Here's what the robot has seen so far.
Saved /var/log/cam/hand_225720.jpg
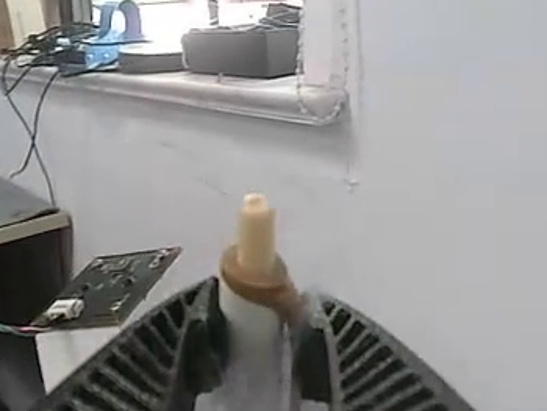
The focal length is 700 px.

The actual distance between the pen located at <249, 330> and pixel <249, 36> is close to 708 mm.
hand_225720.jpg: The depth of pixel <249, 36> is 797 mm.
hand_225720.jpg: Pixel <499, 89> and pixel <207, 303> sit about 464 mm from each other.
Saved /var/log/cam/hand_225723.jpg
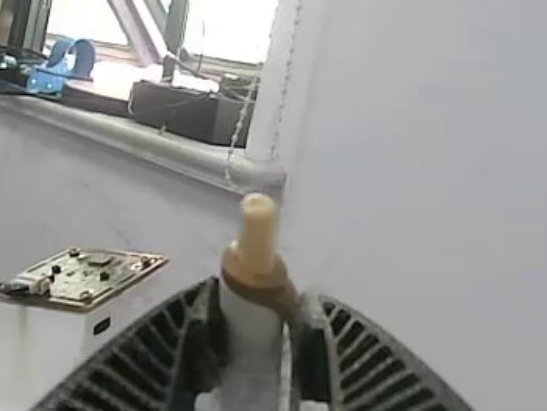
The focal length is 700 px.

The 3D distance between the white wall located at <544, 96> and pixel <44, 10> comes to 1073 mm.
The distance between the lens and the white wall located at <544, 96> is 489 mm.
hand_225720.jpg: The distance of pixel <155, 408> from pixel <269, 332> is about 30 mm.
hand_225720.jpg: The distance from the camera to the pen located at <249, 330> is 122 mm.
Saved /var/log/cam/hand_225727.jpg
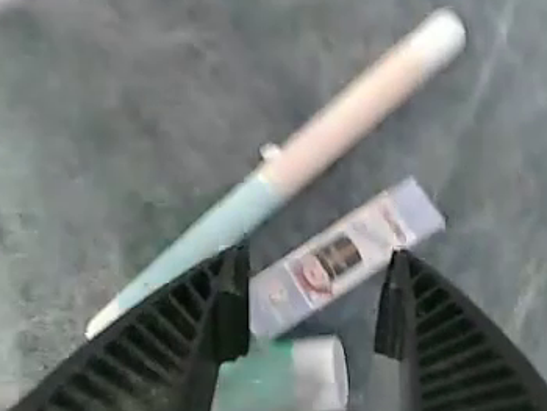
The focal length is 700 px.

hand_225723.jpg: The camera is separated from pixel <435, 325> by 549 mm.
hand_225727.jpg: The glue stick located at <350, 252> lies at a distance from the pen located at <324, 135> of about 35 mm.
